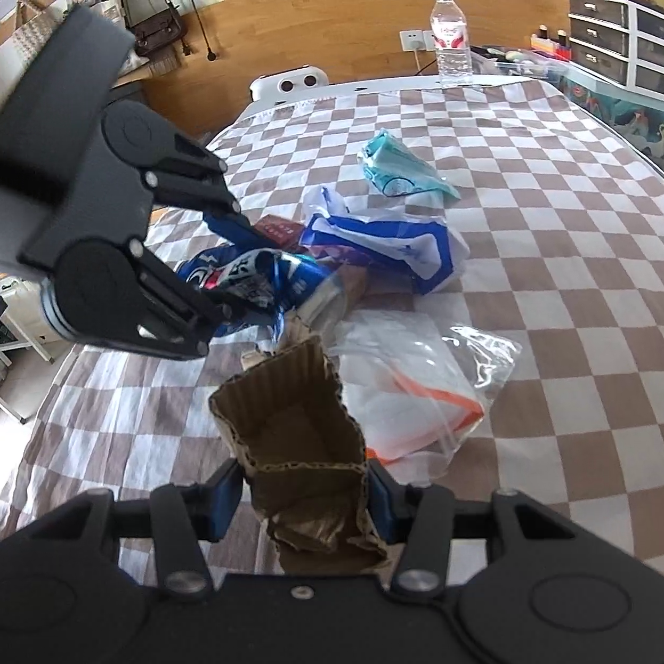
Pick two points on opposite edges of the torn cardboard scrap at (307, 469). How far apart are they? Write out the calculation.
Physical size ~ 4.1 cm
Edges: (252, 494), (364, 444)
Apparent size = sqrt((364 - 252)**2 + (494 - 444)**2) = 123 px
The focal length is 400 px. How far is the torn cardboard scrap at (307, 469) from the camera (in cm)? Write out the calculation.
Depth = focal length * physical size / apparent size = 400 * 4.1 / 123 = 13.3 cm
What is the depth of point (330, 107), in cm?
56.9
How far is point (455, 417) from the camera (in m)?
0.183
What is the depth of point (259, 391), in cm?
13.5
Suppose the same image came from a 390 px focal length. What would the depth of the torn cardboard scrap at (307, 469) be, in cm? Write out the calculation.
Depth = focal length * physical size / apparent size = 390 * 4.1 / 123 = 13.0 cm
